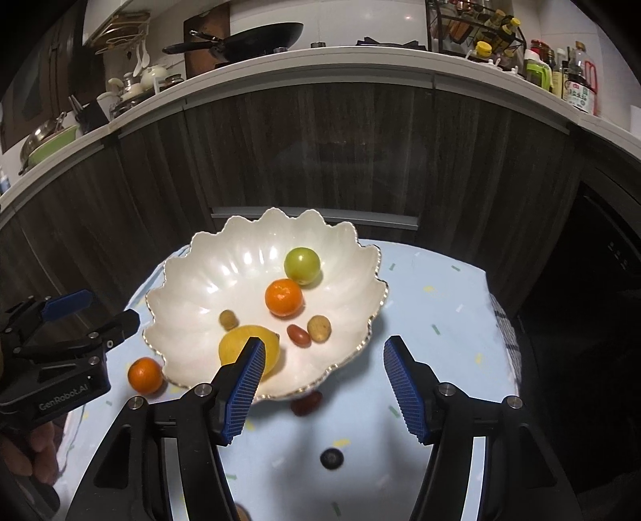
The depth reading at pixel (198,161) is 0.560 m.
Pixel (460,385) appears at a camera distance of 0.214 m.
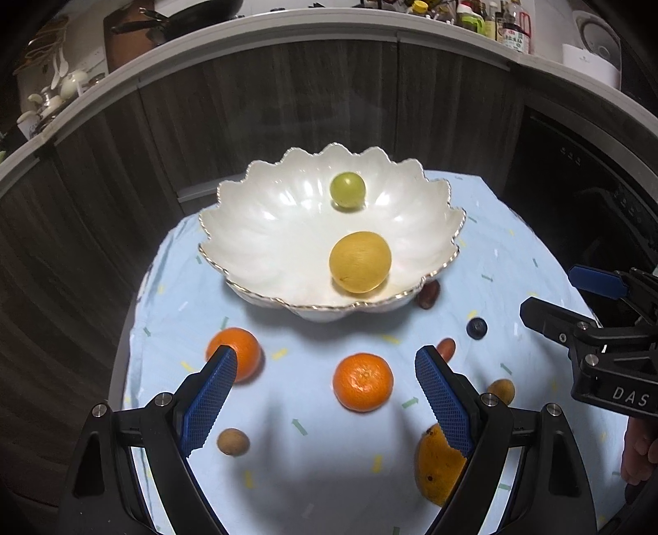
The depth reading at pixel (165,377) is 0.194 m.
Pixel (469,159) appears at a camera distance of 0.604 m.
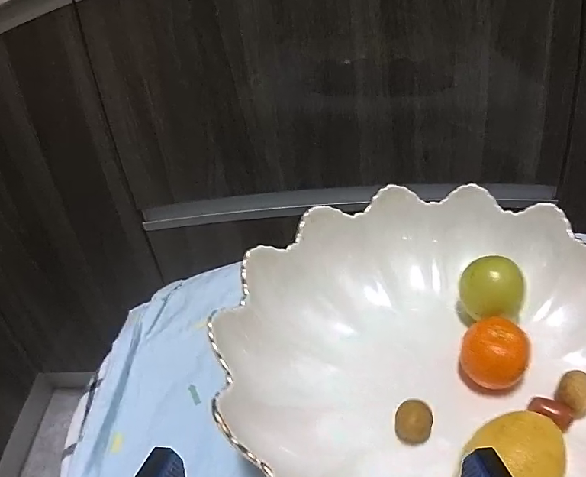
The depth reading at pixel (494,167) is 0.570 m.
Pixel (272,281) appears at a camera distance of 0.307 m.
